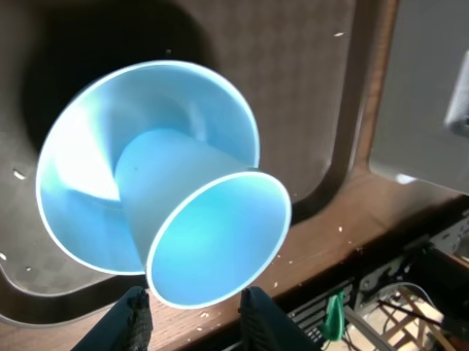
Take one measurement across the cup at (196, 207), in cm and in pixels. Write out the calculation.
True size ~ 6.9 cm
Opposite edges: (153, 293), (224, 153)
Apparent size = sqrt((224 - 153)**2 + (293 - 153)**2) = 157 px
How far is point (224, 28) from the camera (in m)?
0.199
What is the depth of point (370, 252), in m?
0.419
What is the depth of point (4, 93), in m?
0.164
